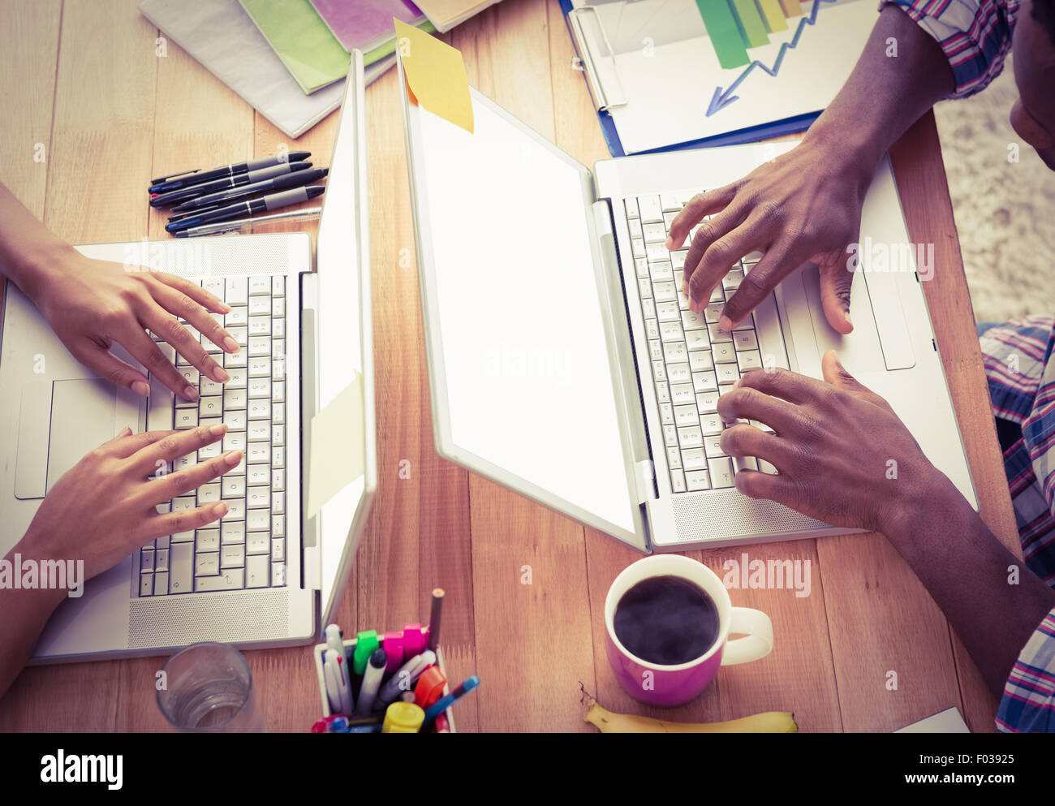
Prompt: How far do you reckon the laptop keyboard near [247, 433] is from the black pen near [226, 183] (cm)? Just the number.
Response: 25.0

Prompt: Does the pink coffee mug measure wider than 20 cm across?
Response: No.

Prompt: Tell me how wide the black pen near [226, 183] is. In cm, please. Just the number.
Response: 1.0

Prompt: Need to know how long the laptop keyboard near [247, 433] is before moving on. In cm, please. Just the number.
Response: 24.6

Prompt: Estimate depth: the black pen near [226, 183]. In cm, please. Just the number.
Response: 97.9

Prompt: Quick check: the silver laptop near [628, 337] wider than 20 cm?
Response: Yes.

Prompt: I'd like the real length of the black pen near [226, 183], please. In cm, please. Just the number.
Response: 14.7

